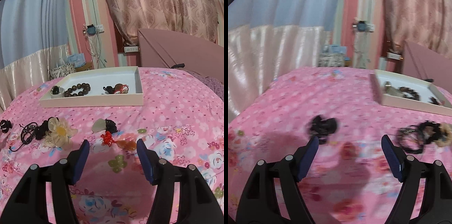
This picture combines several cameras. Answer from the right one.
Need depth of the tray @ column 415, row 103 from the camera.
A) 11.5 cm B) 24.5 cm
B
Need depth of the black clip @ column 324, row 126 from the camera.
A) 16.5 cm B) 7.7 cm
A
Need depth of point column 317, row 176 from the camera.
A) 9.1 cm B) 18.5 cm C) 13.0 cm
C
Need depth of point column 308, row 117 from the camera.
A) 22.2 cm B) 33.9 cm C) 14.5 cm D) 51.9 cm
A
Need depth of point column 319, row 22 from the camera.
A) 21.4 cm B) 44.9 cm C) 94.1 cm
B
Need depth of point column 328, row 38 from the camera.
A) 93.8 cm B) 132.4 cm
A
